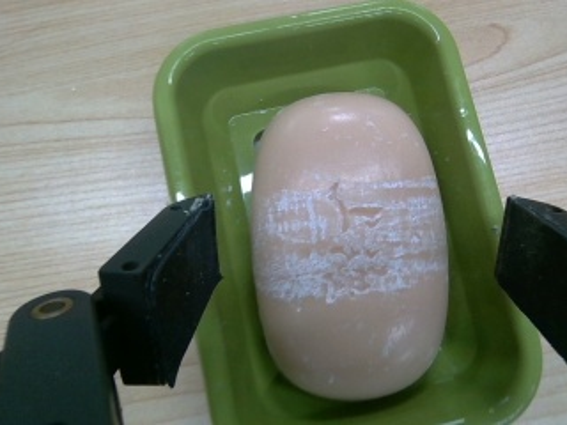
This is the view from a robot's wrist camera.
Prompt: If this photo were flipped top to bottom, which half would the part of the green soap dish at (374, 48) appear in, left or right?
Response: right

Prompt: Would taping a card over the right half of the image leave the green soap dish at (374, 48) mostly uncovered?
Response: no

